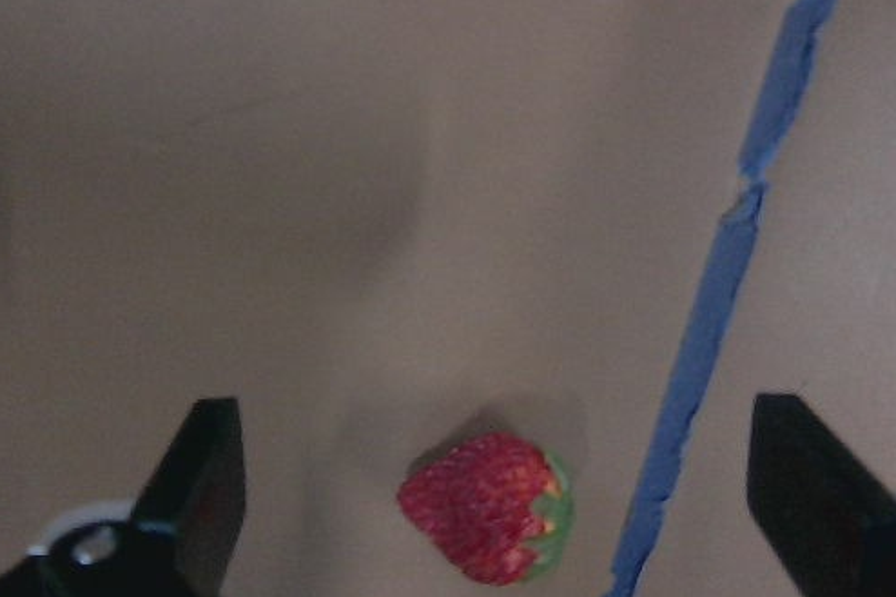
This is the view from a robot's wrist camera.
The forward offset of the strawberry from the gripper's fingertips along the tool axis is 1.3 centimetres.
